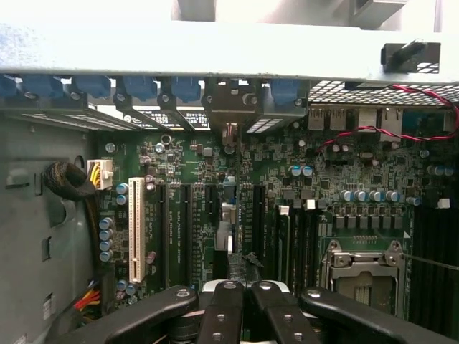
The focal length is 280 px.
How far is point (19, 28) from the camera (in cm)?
8.6
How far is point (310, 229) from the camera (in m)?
0.242
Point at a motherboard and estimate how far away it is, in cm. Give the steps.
Position in the image: (314, 213)
Endpoints: (100, 207), (413, 214)
Apparent span = √((413 − 100)² + (214 − 207)²) = 313 px
Real span ≈ 27.2 cm
Distance = focal length × real span ÷ apparent span = 280 × 27.2 ÷ 313 = 24.3 cm
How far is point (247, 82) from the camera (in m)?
0.125
